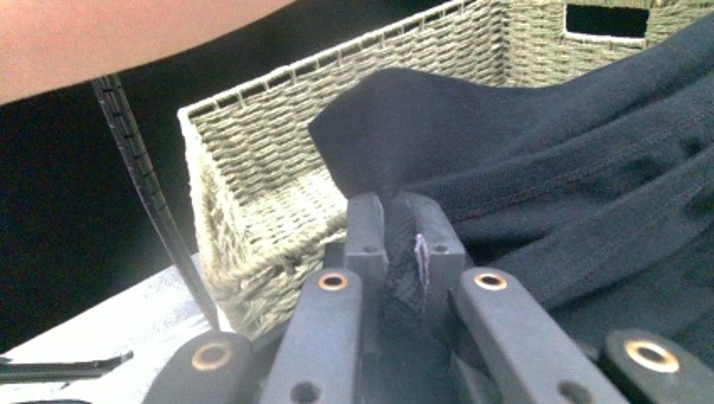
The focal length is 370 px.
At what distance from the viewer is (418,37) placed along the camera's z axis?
0.399 m

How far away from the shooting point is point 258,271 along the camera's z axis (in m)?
0.133

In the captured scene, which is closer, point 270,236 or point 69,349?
point 270,236

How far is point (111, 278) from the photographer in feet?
4.093

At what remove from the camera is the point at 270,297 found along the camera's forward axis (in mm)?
142

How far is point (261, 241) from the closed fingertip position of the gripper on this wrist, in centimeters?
24.2

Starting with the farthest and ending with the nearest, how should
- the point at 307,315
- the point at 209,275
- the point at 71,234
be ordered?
the point at 71,234
the point at 209,275
the point at 307,315

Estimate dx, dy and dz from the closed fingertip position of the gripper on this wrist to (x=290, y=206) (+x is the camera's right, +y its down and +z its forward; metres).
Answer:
(-0.075, -0.001, 0.255)

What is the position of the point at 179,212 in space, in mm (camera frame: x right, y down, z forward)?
(-561, 38, 1157)

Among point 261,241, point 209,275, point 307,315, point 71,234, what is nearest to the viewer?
point 307,315

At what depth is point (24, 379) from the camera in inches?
41.33

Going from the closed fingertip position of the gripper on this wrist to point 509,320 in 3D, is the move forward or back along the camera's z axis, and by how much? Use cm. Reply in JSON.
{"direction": "back", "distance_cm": 5.1}

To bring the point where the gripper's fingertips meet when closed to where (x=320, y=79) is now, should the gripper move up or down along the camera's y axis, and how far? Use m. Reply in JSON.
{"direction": "up", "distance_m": 0.130}

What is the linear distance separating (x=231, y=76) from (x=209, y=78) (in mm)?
58

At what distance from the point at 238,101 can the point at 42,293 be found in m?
1.266

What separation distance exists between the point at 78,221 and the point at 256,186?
1046mm

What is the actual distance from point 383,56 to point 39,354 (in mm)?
1617

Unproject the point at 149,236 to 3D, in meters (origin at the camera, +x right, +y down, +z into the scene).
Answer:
(-0.706, 0.121, 1.240)

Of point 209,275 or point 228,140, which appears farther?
point 228,140

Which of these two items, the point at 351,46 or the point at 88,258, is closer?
the point at 351,46

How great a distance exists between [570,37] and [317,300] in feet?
1.373

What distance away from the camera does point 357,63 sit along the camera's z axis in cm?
37.9

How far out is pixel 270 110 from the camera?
0.364 m

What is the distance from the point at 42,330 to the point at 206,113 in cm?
136.1

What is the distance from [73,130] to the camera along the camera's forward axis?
1005 millimetres

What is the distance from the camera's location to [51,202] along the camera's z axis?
3.467 feet

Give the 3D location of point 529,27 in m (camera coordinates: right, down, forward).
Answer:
(0.193, -0.193, 0.405)
